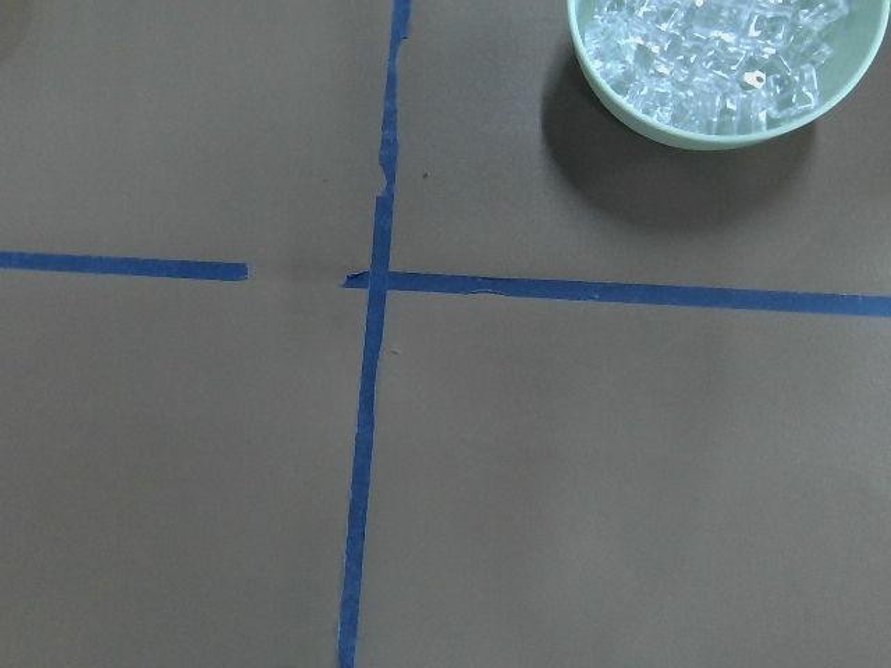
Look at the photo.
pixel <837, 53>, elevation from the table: 41 millimetres
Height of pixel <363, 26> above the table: 0 millimetres
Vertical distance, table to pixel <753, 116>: 34 millimetres
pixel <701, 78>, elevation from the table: 31 millimetres
